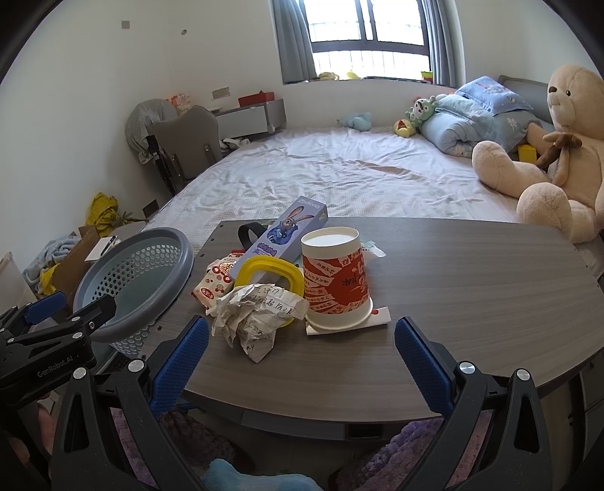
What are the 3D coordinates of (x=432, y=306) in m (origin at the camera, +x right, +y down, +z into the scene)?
(0.147, 0.061, 0.230)

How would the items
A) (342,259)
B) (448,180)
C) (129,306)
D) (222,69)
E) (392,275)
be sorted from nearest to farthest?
(342,259), (392,275), (129,306), (448,180), (222,69)

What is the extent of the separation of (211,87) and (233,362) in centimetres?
211.0

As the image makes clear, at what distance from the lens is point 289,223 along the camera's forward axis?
0.971ft

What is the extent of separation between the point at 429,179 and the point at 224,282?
0.769m

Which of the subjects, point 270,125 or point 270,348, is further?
point 270,125

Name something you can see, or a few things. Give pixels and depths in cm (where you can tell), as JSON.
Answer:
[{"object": "yellow ring", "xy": [270, 273]}, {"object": "dark wood table", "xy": [472, 287], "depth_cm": 23.6}, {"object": "bed", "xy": [340, 177], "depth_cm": 77.8}, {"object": "snack wrapper", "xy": [215, 281], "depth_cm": 27.1}, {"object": "blue rabbit box", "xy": [287, 235], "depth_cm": 28.4}, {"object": "grey perforated basket", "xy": [132, 287], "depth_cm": 42.3}]

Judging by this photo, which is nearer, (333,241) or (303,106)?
(333,241)

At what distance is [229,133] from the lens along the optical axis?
1.374 m

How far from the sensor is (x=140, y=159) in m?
1.247

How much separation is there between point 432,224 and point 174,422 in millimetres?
635

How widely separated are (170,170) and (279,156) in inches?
37.28

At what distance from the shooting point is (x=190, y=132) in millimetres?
1148

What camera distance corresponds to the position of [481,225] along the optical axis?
32.7 centimetres

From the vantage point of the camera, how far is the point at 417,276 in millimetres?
267

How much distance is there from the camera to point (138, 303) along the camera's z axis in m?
0.434

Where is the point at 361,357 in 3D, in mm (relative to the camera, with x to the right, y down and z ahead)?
(57, 100, 201)

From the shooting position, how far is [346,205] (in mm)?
615
